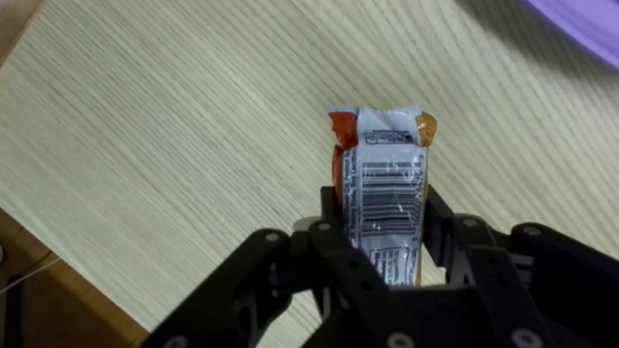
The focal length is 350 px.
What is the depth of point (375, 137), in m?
0.144
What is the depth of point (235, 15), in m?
0.199
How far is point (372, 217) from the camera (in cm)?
14.6
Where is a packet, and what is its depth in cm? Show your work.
Position in the image: (379, 167)
Edge pixels: (336, 196), (426, 195)
Size in the image = sqrt((426 - 336)^2 + (196 - 195)^2) = 90 px
Real size ≈ 3.7 cm
Distance from the camera = focal length * real size / size in the image = 350 * 3.7 / 90 = 14.4 cm
